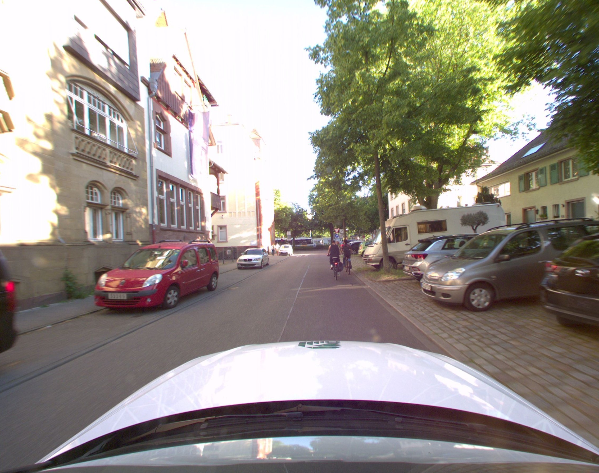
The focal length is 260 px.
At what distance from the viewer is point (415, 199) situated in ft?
65.4

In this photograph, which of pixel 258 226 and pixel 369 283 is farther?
pixel 258 226

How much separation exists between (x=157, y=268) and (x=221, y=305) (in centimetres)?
200

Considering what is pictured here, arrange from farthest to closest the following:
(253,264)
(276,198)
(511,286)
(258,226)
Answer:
(276,198)
(258,226)
(253,264)
(511,286)

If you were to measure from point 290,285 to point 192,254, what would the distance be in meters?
3.66

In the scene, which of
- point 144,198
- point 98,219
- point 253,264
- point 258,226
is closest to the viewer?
point 98,219

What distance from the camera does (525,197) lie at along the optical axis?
1903 cm

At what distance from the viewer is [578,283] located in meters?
3.11

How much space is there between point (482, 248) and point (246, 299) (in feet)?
20.3

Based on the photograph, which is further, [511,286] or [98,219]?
[98,219]

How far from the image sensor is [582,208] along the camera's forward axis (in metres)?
14.9

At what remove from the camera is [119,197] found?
36.1ft

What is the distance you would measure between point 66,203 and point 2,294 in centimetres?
616

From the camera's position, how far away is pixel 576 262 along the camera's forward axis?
3187mm

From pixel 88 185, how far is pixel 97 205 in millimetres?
730

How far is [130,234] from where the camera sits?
11.1 metres

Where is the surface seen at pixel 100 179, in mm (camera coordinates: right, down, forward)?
(-7197, -2038, 9877)

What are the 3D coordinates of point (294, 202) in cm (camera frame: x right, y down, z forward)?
(-109, -764, 5915)

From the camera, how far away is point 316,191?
2485cm

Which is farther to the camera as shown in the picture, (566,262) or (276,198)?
(276,198)

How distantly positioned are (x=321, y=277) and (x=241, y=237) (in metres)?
25.3

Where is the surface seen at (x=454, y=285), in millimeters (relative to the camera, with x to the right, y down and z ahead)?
(3161, 986, 4993)

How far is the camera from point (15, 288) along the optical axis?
3843mm
